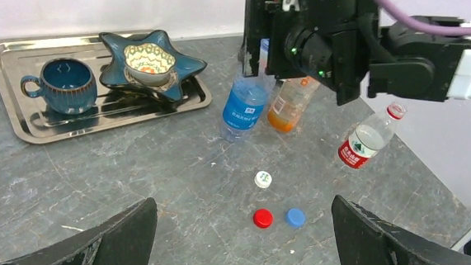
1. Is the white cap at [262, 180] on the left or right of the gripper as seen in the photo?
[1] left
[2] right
[2]
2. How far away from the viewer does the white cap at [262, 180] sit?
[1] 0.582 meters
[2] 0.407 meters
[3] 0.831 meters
[1]
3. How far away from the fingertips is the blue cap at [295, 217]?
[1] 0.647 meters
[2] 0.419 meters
[2]
